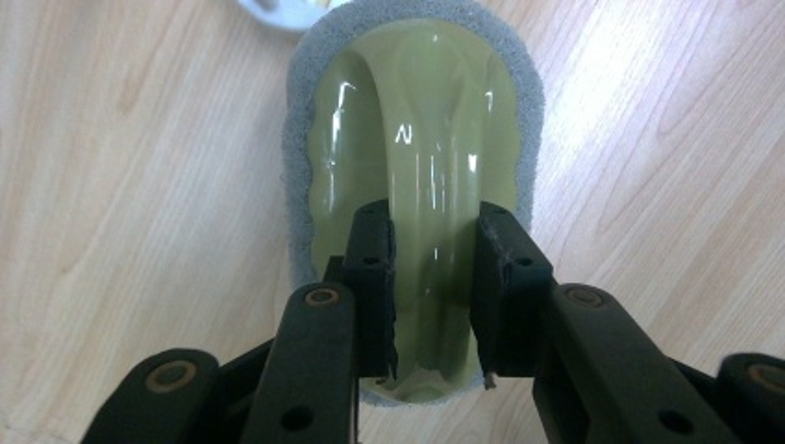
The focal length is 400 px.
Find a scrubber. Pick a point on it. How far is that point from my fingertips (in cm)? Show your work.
Where the fingertips would meet: at (426, 248), depth ≈ 11.4 cm
Scrubber: at (413, 126), depth ≈ 8.6 cm
Ahead = object depth - fingertip depth = 8.6 - 11.4 = -2.8 cm
Right of the fingertips ≈ -0.5 cm
Down from the fingertips ≈ -2.8 cm
Straight-line distance = √(ahead² + right² + down²) = √((-2.8)² + (-0.5)² + (-2.8)²) = 4.0 cm
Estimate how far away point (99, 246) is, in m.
0.204
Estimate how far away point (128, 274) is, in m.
0.206
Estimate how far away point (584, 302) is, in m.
0.071
